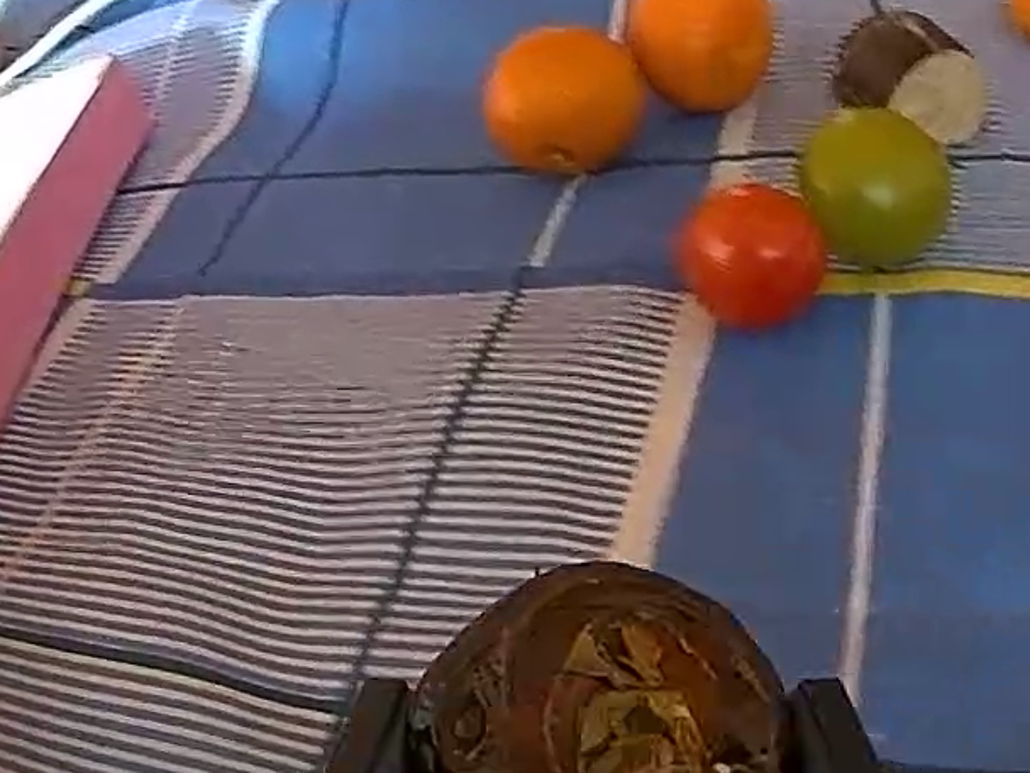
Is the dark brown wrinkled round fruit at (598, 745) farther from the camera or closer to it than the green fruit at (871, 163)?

Closer.

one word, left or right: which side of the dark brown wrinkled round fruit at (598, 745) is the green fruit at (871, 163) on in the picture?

Right.

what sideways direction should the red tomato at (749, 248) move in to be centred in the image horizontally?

Left.

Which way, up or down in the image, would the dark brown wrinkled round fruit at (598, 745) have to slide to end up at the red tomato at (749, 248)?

Up.

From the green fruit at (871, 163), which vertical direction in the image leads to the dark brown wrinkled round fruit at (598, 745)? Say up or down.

Down.

